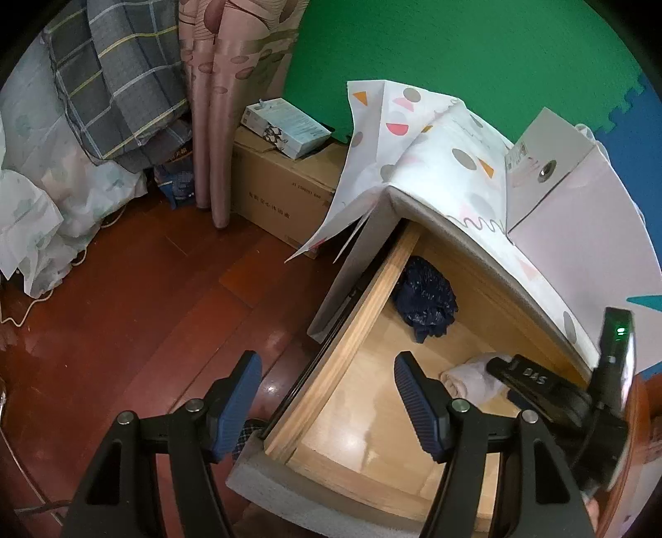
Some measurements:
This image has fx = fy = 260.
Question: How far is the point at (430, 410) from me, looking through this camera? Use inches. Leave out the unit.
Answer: 2.8

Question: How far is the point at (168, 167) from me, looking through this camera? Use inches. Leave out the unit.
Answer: 19.9

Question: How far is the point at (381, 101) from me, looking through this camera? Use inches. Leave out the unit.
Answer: 12.8

